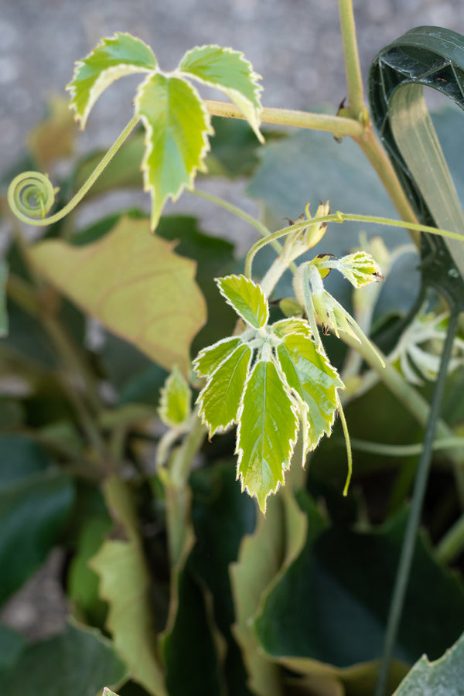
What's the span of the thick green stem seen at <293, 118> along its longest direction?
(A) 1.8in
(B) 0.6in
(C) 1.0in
(A)
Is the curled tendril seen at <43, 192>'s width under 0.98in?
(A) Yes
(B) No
(A)
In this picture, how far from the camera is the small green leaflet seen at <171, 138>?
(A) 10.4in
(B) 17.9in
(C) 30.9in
(A)
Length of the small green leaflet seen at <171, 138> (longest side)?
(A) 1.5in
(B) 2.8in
(A)
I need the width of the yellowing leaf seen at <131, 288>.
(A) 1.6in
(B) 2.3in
(A)
